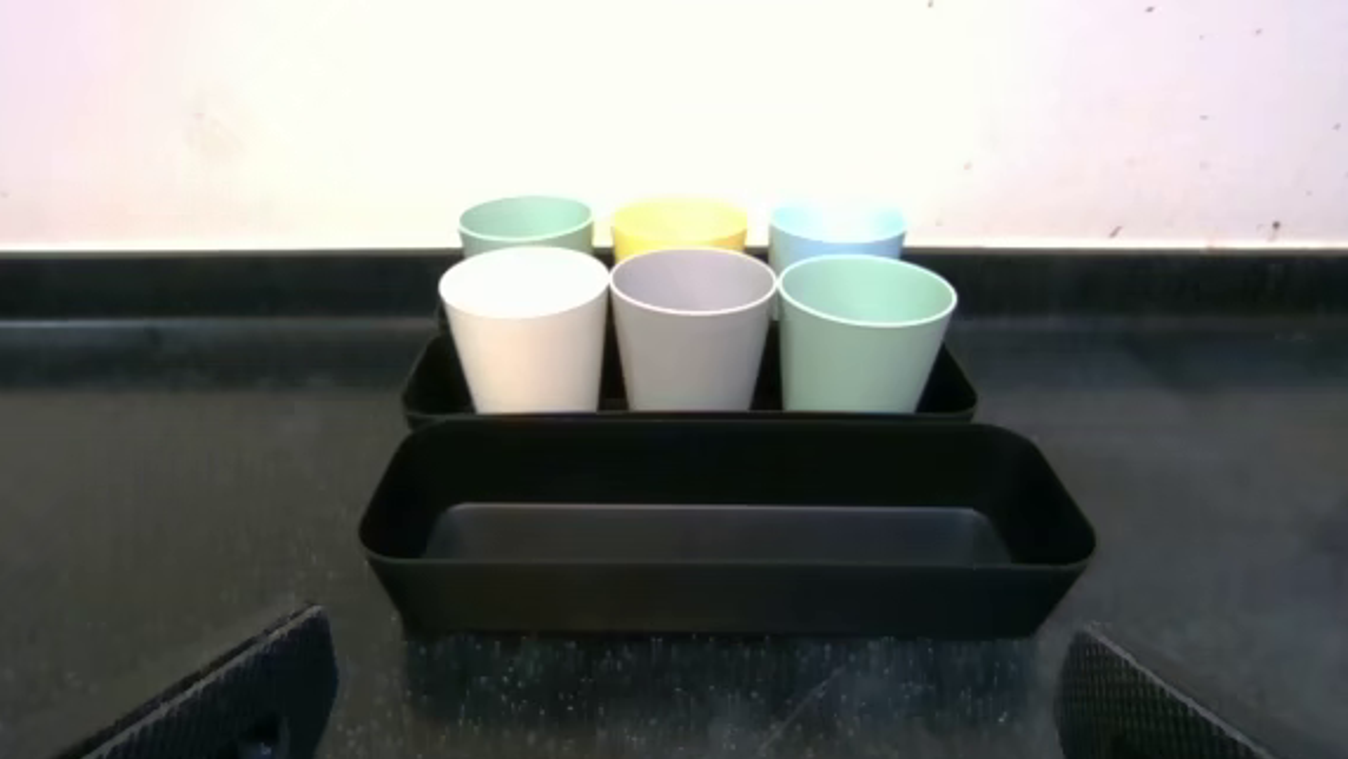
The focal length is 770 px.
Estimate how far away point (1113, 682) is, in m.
0.088
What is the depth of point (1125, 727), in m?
0.085
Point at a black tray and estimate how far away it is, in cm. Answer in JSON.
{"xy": [616, 526], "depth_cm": 34.1}
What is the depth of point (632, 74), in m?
0.465
